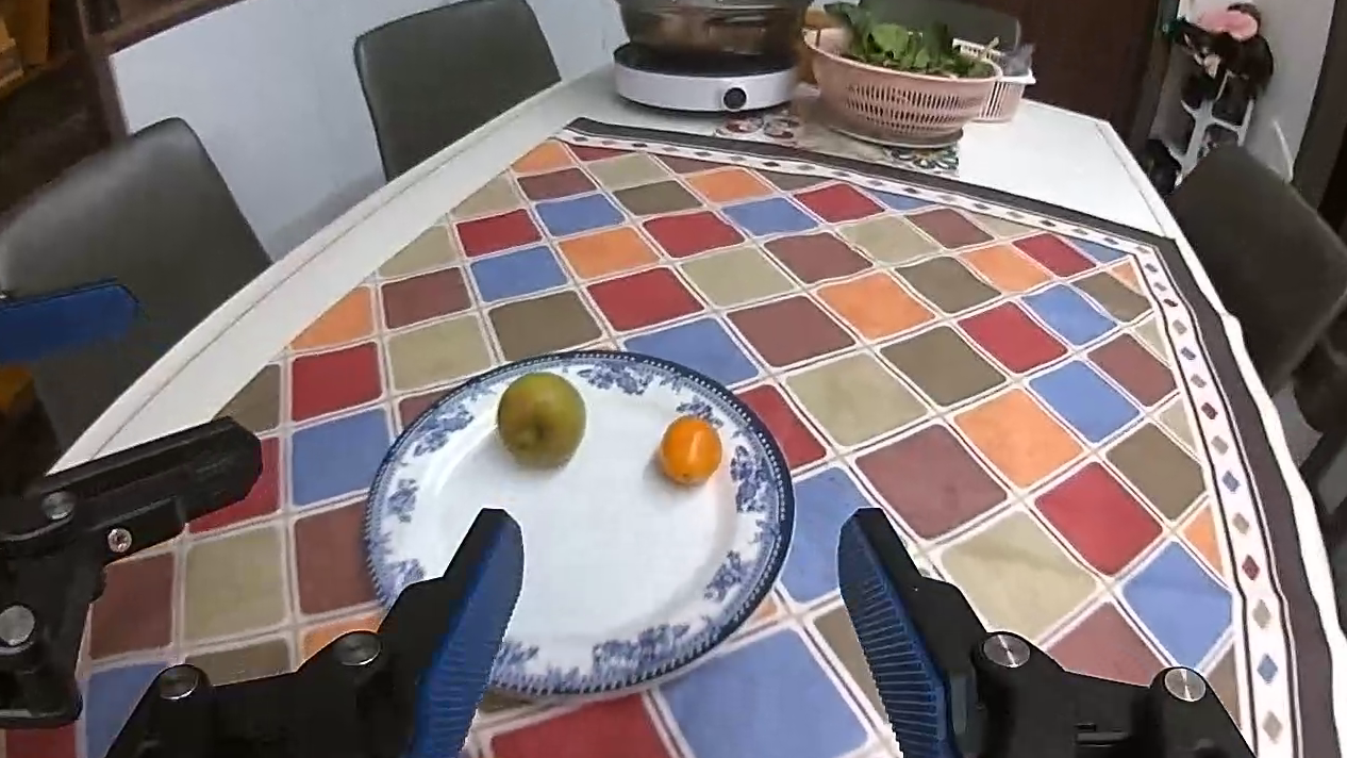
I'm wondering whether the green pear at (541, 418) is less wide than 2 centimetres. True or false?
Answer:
false
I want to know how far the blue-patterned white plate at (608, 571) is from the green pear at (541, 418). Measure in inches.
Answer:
~3.3 inches
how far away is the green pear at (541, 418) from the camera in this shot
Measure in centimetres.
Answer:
~32.7 centimetres
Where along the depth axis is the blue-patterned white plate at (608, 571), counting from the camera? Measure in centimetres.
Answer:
~29.7 centimetres
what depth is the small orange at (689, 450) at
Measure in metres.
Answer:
~0.327 metres
